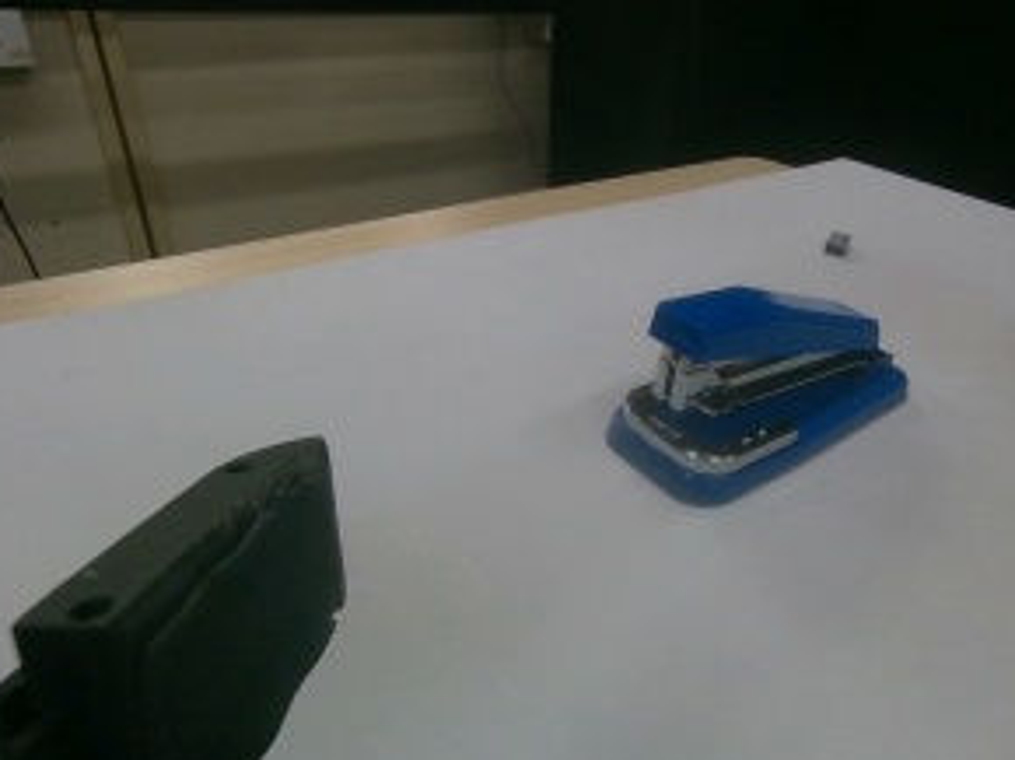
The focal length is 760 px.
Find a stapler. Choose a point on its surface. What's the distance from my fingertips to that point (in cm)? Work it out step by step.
Where the fingertips would meet: pixel (681, 467), depth ≈ 11.4 cm
Stapler: pixel (778, 376), depth ≈ 28.7 cm
Forward = object depth − fingertip depth = 28.7 − 11.4 = 17.3 cm
Right of the fingertips ≈ 5.1 cm
Down from the fingertips ≈ -2.3 cm
Straight-line distance = √(forward² + right² + down²) = √(17.3² + 5.1² + (-2.3)²) = 18.2 cm
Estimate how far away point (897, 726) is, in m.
0.19
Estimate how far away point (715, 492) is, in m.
0.26
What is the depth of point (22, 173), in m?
1.16
